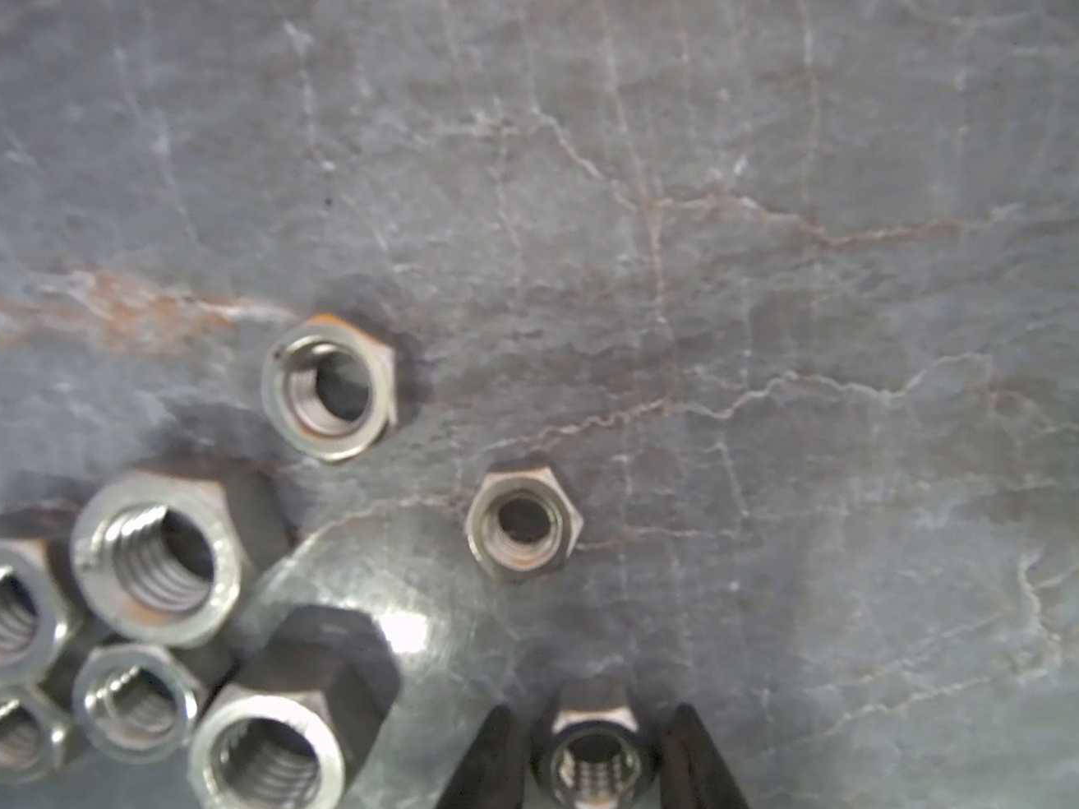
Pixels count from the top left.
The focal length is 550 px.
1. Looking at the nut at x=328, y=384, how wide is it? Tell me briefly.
From the image, the width of the nut at x=328, y=384 is estimated at 21 mm.
